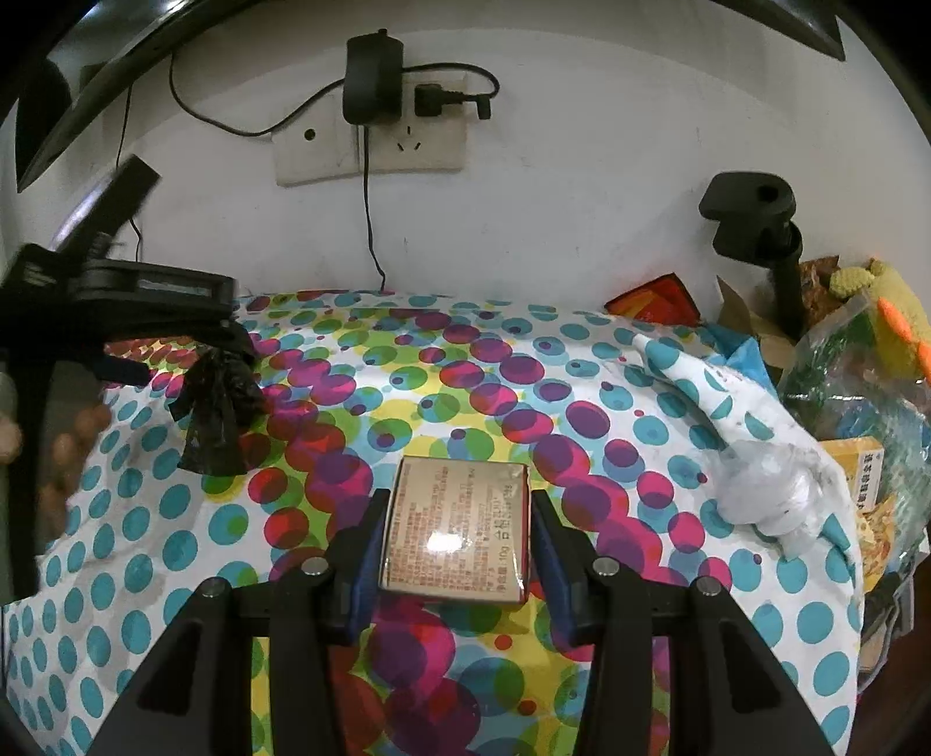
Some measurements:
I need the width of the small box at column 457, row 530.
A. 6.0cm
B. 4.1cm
B
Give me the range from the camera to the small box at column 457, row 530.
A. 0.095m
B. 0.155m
A
